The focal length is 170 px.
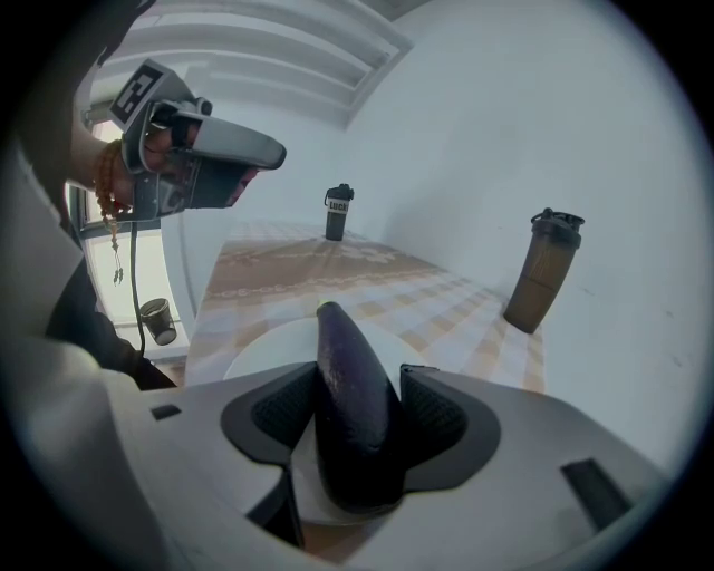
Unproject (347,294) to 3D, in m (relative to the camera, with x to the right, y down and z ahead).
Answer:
(-0.016, 0.017, 0.250)

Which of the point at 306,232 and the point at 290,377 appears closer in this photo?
the point at 290,377

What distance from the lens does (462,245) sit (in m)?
0.47

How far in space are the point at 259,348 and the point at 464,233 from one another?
1.876ft

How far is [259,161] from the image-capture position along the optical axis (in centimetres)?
11.1

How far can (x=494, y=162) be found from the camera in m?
0.34

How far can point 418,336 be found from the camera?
18.6 centimetres

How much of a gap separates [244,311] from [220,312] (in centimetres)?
2.9

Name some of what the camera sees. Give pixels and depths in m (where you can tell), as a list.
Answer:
- plate (263,347): 0.125 m
- eggplant (351,413): 0.082 m
- brown shaker (539,272)

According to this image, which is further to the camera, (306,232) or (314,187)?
(314,187)

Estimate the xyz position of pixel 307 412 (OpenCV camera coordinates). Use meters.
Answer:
(-0.034, 0.086, 0.094)

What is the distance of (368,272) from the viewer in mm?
357

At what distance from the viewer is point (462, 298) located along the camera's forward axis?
1.031ft

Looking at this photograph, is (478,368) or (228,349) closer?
(228,349)

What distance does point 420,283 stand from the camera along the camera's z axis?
35.2 centimetres

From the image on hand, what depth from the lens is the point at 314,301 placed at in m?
0.22

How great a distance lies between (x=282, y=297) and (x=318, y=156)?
3.565 feet

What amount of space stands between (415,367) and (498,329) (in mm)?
221
